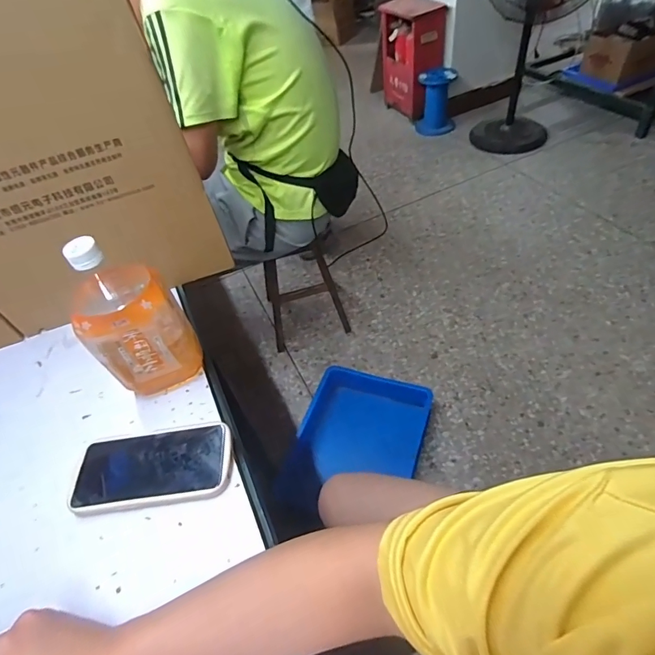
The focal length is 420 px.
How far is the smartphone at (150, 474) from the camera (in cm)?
44.1
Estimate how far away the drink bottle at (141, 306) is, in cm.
45.3
